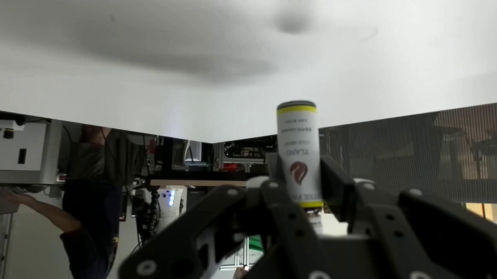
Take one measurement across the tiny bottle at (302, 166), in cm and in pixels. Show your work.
Actual size ≈ 2.0 cm
Opposite edges: (282, 168), (319, 165)
Size in the image = √((319 - 282)² + (168 - 165)²) = 37 px
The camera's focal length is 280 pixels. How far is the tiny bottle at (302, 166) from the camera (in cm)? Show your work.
Distance from the camera = focal length × actual size / size in the image = 280 × 2.0 / 37 = 15.1 cm
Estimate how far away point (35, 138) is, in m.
1.487
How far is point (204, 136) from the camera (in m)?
0.441
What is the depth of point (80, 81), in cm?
21.8
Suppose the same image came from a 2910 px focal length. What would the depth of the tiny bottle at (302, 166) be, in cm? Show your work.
Distance from the camera = focal length × actual size / size in the image = 2910 × 2.0 / 37 = 157.3 cm
